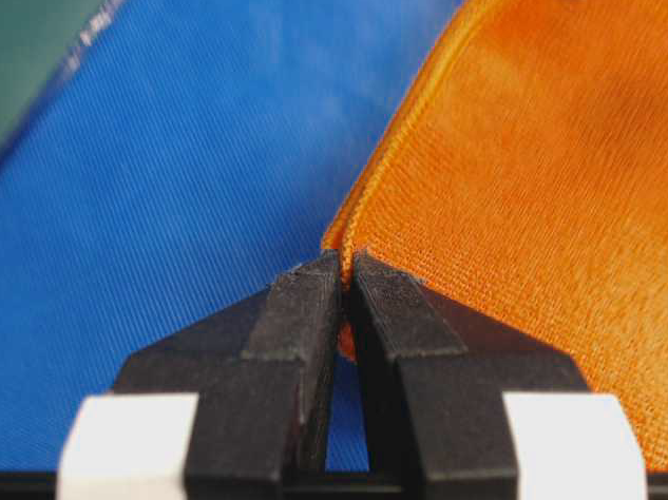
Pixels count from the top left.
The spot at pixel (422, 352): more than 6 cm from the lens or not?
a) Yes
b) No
a

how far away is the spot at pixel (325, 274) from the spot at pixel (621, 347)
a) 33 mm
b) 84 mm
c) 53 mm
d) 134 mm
b

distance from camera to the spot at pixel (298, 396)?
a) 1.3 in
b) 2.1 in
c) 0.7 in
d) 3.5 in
d

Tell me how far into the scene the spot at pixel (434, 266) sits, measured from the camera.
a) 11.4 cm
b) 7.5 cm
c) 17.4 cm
c

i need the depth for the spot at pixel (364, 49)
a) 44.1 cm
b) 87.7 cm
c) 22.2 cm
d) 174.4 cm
c

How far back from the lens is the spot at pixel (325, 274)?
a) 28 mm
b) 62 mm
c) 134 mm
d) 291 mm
c

